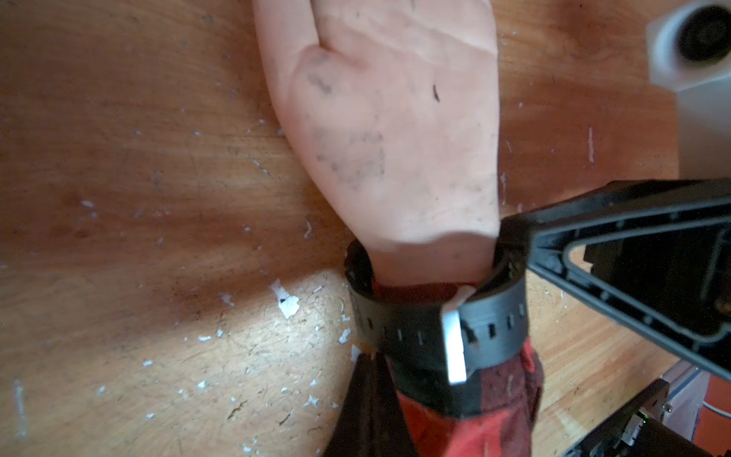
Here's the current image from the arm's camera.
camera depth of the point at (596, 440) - 0.298 m
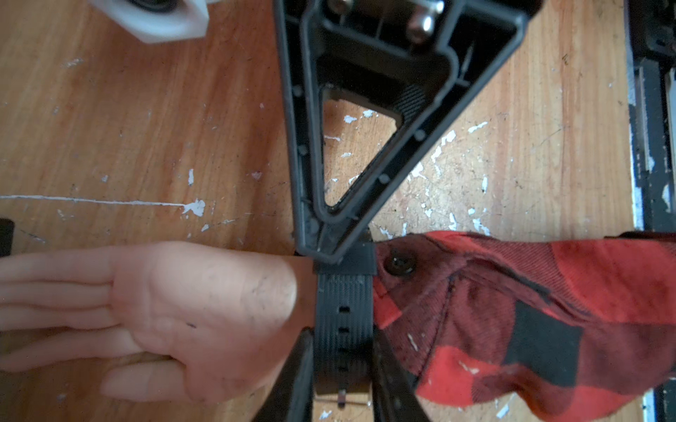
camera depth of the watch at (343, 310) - 0.089 m
